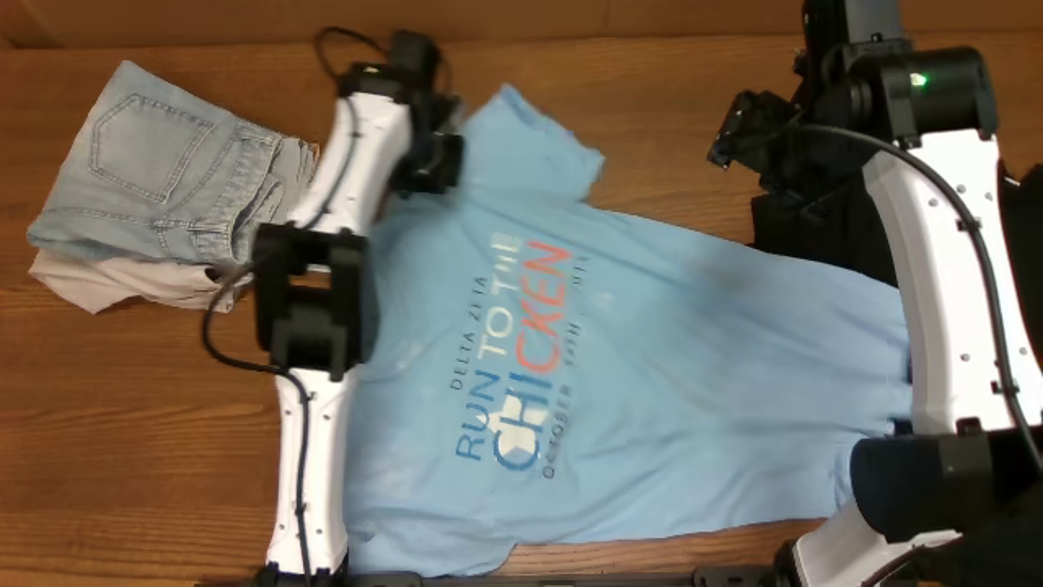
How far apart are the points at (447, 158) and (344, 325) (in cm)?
34.0
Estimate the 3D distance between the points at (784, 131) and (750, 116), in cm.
3.7
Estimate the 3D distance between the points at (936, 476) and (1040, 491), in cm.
7.6
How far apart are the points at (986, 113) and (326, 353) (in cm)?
51.2
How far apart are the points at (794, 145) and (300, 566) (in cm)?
55.7
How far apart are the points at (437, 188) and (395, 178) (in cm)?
5.2
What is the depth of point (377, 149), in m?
0.683
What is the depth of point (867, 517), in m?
0.506
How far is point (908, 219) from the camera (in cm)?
45.7
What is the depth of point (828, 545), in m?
0.626
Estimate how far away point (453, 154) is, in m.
0.901
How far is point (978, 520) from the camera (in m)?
0.473
